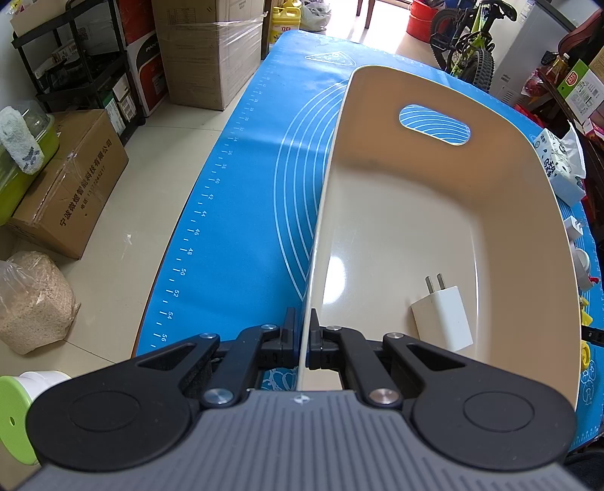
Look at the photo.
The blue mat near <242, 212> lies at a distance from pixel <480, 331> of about 26 centimetres.
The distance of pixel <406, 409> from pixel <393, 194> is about 26 centimetres.
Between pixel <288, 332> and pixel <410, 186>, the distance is 25 centimetres.
